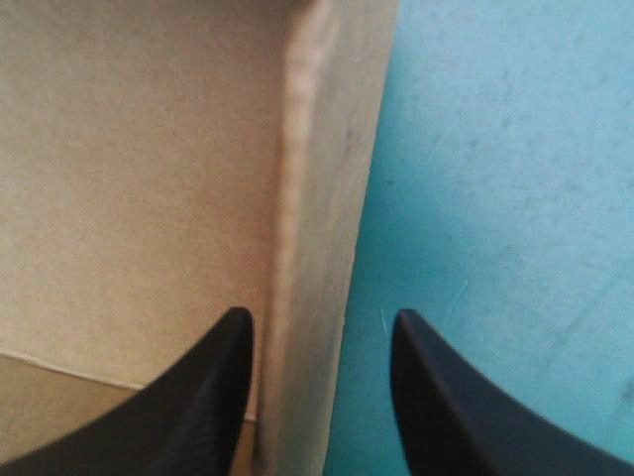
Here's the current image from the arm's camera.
Comparing the surface at (99,313) and the surface at (622,359), the smaller distance from the camera belongs to the surface at (622,359).
The surface at (91,382) lies at roughly 22.1 cm from the camera.
Looking at the surface at (559,140) and the surface at (154,255), the one further back is the surface at (154,255).
The segment joining the surface at (132,79) and the surface at (153,46) has a length of 1.6 cm.
Measured from the camera, the surface at (153,46) is 20.1 cm away.
